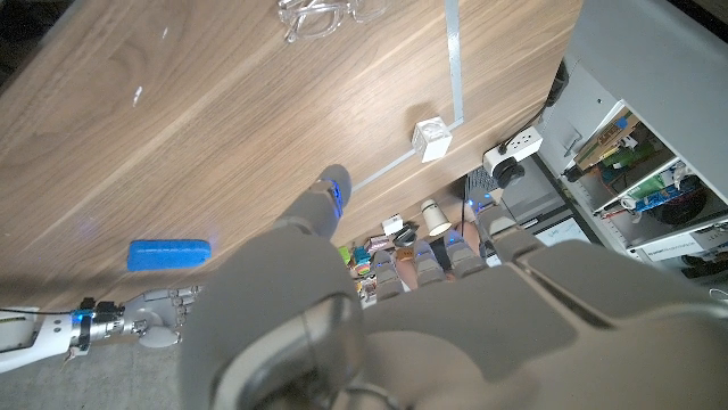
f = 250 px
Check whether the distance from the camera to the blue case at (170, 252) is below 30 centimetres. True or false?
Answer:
false
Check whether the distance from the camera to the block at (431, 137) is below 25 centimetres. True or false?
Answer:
false
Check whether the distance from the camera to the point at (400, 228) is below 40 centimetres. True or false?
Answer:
false
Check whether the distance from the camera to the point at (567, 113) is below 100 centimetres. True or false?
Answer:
false
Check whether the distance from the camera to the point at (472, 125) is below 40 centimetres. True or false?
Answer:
false
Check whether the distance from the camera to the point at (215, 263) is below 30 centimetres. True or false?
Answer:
false
